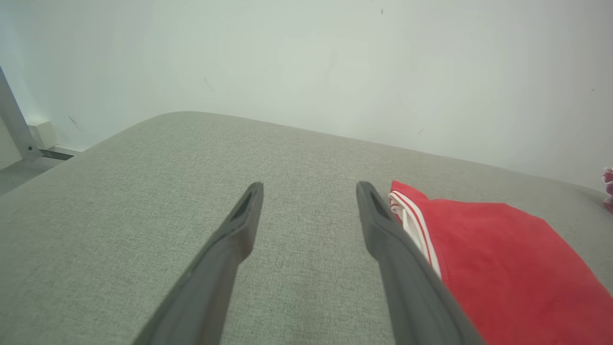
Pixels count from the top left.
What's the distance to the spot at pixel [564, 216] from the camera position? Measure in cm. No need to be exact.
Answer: The camera is 33 cm from the spot at pixel [564, 216].
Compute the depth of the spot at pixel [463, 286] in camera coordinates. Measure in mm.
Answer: 181 mm.
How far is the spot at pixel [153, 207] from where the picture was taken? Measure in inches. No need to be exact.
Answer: Roughly 9 in.
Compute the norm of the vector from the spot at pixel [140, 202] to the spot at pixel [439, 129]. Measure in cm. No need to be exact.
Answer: Around 68 cm, point to point.
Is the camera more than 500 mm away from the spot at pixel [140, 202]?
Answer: No
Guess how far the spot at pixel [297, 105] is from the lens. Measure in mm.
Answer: Looks like 624 mm.
